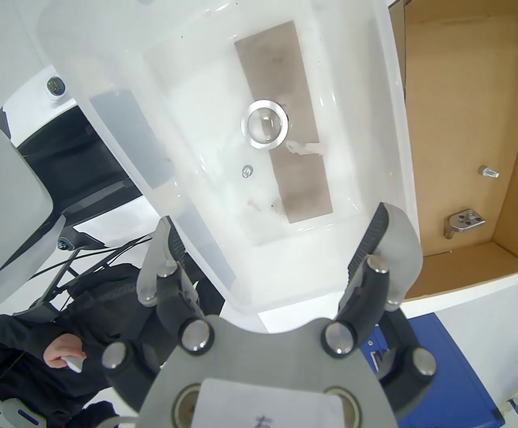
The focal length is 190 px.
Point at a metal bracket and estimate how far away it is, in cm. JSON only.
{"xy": [465, 223], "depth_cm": 25.3}
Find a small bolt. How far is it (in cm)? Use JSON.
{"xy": [247, 172], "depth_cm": 23.9}
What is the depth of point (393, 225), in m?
0.09
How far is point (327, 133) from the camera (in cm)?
22.1
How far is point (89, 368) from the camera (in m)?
0.58
